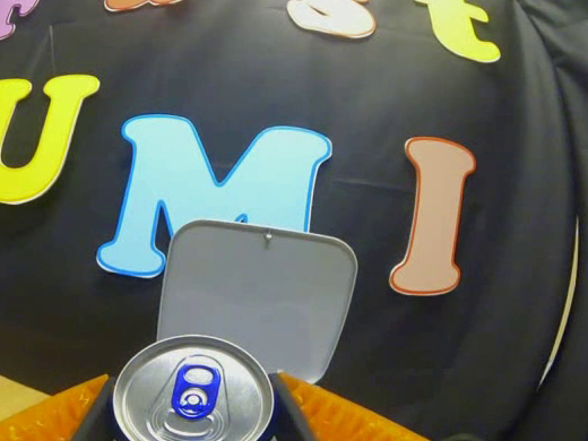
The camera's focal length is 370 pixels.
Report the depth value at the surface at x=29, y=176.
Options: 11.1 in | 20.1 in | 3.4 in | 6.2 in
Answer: 20.1 in
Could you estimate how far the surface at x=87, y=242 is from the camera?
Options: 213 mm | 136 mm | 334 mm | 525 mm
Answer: 525 mm
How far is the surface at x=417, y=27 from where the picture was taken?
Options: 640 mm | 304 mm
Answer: 640 mm
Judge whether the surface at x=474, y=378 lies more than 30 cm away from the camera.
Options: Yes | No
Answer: Yes
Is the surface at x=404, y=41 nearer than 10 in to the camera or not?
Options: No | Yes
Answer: No
